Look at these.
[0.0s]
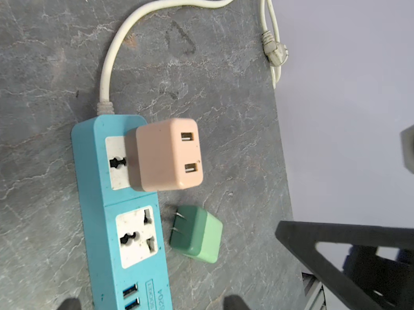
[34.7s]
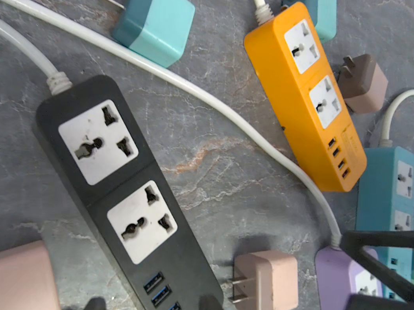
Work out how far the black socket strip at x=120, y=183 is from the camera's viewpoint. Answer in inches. 6 inches, roughly.
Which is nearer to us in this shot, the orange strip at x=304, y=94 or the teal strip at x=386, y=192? The orange strip, I think.
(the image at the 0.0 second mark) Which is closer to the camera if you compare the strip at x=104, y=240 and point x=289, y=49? The strip at x=104, y=240, by the look of it.
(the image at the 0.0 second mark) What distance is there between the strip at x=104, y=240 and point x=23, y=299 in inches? Around 2 inches, point to point.
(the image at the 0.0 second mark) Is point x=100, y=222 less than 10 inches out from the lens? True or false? true
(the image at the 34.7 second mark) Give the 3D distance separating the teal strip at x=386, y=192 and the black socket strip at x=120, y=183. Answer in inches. Best guess: 12 inches.
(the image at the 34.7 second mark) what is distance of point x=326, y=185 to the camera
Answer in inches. The camera is 11 inches from point x=326, y=185.
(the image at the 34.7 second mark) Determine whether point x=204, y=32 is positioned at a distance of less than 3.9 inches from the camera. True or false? false
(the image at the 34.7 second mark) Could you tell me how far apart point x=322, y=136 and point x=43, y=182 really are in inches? 9 inches
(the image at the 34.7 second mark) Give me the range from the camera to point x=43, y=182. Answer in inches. 6 inches from the camera.
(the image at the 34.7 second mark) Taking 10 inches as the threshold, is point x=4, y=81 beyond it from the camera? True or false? false
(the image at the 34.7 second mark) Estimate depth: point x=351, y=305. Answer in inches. Estimated at 6 inches.
